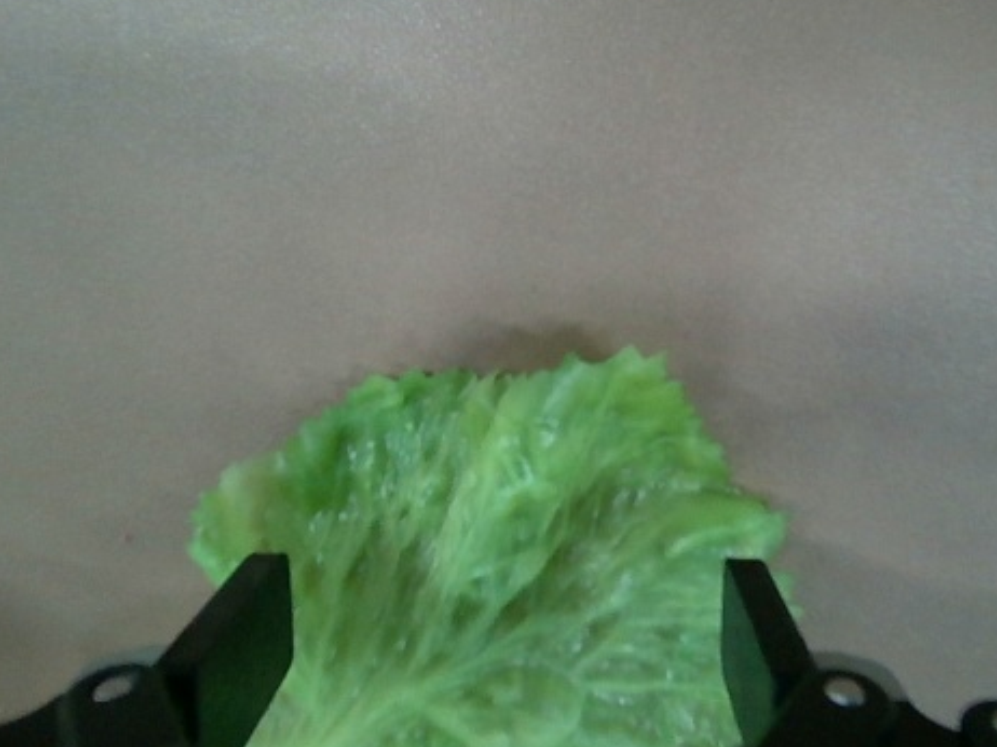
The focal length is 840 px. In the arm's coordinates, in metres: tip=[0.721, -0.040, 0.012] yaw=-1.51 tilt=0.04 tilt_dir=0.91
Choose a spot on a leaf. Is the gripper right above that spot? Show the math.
Leaf: pixel (497, 603)
Where the gripper would land: (513, 585)
Offset right in the image ≈ -0.003 m
Offset up in the image ≈ -0.002 m
Image right, in the arm's axes = (cos(yaw), sin(yaw)) = (cos(-1.51), sin(-1.51)) = (0.061, -0.998)
Image up, in the arm's axes = (-sin(yaw), cos(yaw)) = (0.998, 0.061)
Move = offset right × image right + offset up × image up = -0.003 × (0.061, -0.998) + (-0.002) × (0.998, 0.061) = (-0.002, 0.003) m
Target = tip + move = (0.721, -0.040) + (-0.002, 0.003) = (0.719, -0.037) m
Distance to move = √((-0.002)² + 0.003²) = 0.004 m
Lined up (within 0.02 m)? 0.004 < 0.02, so yes
